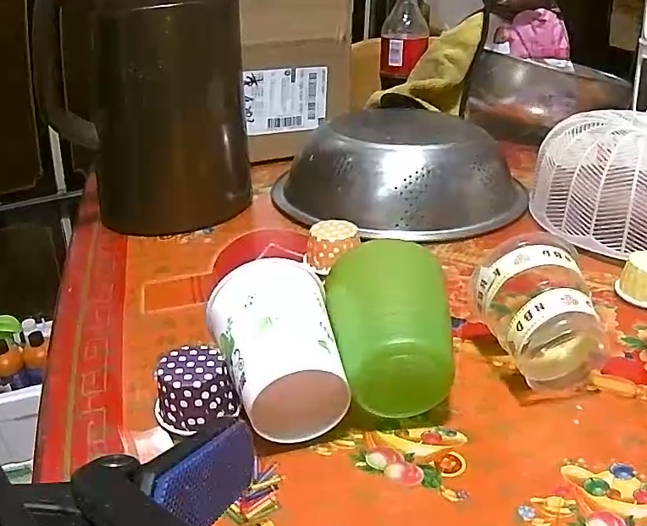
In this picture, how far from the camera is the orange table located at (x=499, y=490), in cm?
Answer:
Around 27.7 centimeters.
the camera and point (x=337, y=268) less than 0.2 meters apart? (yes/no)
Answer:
No
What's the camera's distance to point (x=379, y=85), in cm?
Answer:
It's roughly 76.9 centimeters from the lens.
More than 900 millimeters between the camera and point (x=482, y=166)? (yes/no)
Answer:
No
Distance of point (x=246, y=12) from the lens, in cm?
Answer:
63.2 centimeters, roughly.
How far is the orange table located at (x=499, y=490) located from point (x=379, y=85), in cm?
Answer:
Around 59.3 centimeters, point to point.
